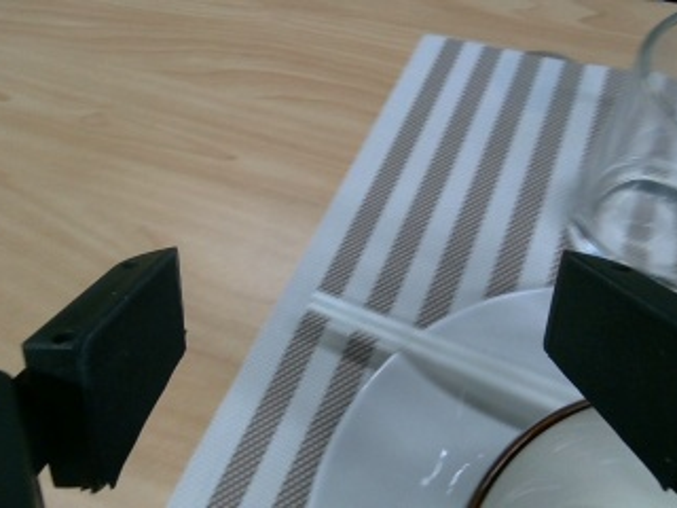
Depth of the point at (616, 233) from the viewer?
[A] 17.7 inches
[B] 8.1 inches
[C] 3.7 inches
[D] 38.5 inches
B
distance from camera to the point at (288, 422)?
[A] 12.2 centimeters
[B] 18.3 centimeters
B
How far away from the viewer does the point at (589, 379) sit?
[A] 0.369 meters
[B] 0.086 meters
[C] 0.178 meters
B
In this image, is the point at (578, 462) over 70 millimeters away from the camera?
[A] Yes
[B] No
A
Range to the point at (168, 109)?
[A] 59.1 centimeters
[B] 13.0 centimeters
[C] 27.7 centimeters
C
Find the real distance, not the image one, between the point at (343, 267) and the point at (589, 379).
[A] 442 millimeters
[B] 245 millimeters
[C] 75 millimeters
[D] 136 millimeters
D
